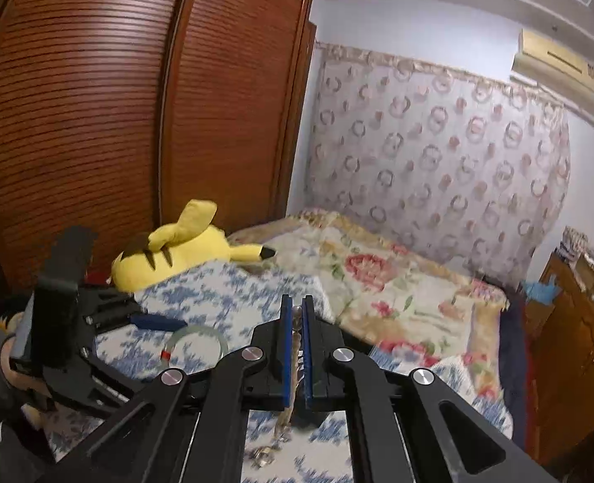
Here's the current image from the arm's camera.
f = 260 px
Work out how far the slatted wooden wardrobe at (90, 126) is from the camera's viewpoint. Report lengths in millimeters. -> 559 millimeters
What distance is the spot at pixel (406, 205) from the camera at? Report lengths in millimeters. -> 1964 millimeters
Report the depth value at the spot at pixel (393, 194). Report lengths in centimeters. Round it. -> 200 centimeters
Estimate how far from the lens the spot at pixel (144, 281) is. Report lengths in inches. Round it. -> 24 inches
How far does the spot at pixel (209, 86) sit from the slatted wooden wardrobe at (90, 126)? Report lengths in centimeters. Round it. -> 49 centimeters
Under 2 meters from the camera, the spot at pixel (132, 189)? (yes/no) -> yes
